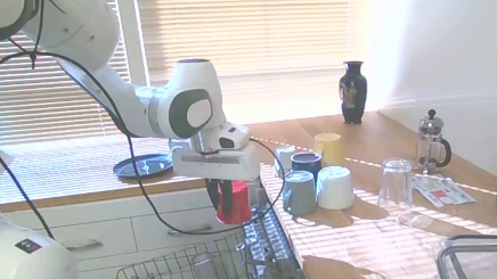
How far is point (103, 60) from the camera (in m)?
0.646
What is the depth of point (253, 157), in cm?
92.8
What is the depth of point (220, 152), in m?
0.912
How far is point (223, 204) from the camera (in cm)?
100.2
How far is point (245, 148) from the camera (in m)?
0.912
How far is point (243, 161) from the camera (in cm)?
90.8
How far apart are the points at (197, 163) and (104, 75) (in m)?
0.271
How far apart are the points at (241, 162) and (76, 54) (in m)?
0.387
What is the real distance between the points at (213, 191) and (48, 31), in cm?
49.4
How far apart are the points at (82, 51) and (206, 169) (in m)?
0.395
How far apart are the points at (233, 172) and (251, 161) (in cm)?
5.0
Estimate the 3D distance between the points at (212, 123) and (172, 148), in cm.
13.4
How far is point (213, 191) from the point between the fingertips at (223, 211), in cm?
5.9
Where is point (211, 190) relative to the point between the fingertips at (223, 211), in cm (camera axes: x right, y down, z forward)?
-2.4, -4.7, -3.3
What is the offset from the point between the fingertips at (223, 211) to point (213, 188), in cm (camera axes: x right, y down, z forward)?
-1.8, -5.2, -3.9
